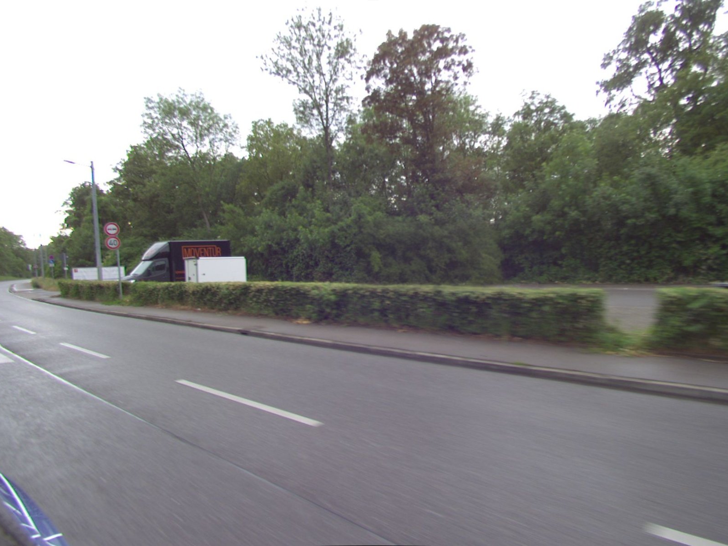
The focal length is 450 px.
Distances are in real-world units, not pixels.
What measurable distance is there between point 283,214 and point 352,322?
28.5 m

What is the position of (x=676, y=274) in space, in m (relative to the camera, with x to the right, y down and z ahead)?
(14.64, 0.07, 20.89)

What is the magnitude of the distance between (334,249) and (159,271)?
10444 millimetres

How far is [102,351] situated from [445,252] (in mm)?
18765

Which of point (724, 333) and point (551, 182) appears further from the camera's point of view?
point (551, 182)

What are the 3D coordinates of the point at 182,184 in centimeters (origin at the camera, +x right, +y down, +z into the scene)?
(-1746, -823, 4410)

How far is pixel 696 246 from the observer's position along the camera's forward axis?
2000 centimetres

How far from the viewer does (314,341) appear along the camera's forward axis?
9.37 m

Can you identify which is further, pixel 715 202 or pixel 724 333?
pixel 715 202

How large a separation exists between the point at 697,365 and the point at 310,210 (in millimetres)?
31702

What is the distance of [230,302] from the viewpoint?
14.6m

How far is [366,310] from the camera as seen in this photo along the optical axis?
10601mm

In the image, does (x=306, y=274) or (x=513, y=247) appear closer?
(x=513, y=247)

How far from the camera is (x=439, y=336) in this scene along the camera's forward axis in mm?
8871

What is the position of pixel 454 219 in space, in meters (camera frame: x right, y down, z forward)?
(5.79, -3.29, 28.85)

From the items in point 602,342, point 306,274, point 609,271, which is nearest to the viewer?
point 602,342

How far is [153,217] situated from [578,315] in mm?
51688

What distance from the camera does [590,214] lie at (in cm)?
2225

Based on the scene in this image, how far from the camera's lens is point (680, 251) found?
2020 cm

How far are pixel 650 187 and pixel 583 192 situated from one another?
2871mm

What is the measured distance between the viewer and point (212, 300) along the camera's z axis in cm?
1561

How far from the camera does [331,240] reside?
29.3m

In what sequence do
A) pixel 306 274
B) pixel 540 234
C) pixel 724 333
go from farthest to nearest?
1. pixel 306 274
2. pixel 540 234
3. pixel 724 333
